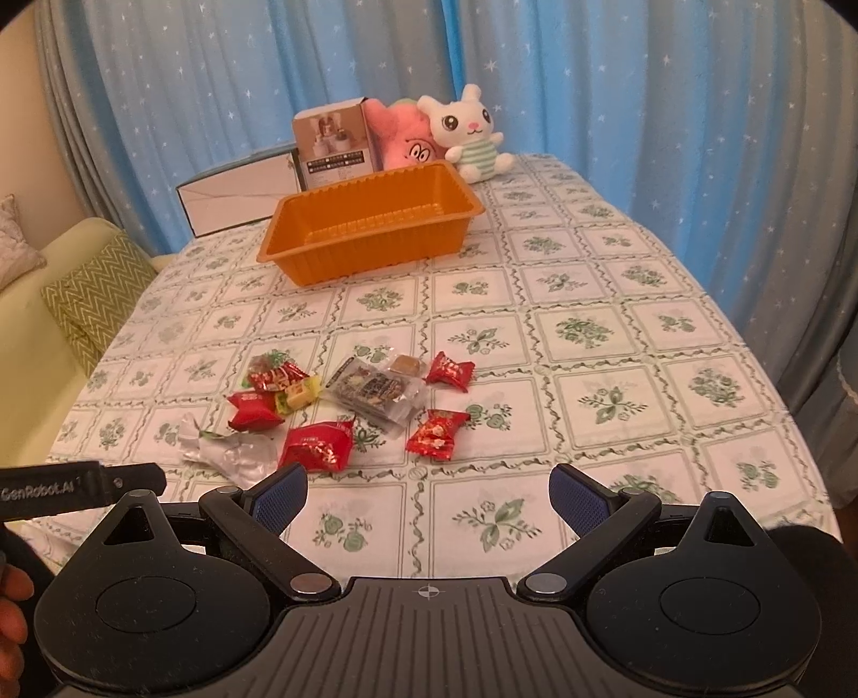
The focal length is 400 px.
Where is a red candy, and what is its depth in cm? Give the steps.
Location: (445, 371)
Edge pixels: (431, 366), (470, 378)
Size in pixels = sqrt((470 - 431)^2 + (378 - 366)^2) = 41 px
Real size ≈ 3.3 cm
Depth = focal length * real size / size in pixels = 400 * 3.3 / 41 = 32.2 cm
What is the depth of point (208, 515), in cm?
7.4
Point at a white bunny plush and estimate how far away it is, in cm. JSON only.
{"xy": [463, 124], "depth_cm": 59.8}
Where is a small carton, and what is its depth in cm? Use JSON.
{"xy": [332, 134], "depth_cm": 62.5}
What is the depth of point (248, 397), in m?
0.317
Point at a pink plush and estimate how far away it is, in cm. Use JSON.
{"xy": [400, 126], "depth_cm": 64.0}
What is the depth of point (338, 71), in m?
0.774
